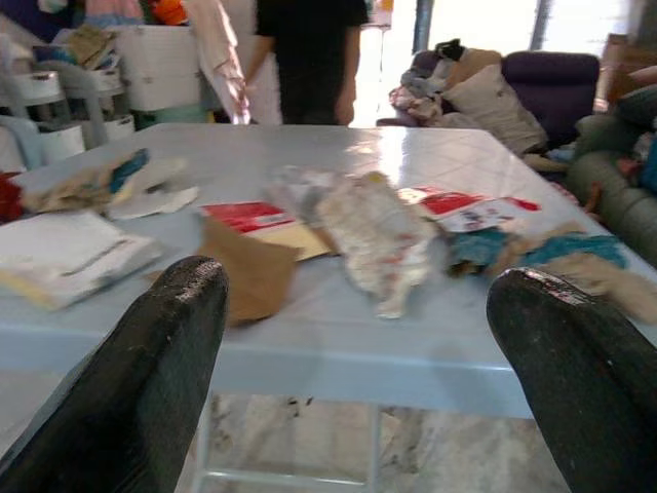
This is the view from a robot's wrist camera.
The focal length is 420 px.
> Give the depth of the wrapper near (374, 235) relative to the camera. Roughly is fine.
approx. 0.35 metres
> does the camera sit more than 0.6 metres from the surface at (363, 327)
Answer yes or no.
no
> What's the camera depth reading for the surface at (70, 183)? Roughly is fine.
approx. 0.47 metres
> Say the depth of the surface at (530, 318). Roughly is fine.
approx. 0.09 metres
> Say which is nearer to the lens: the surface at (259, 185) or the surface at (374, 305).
the surface at (374, 305)
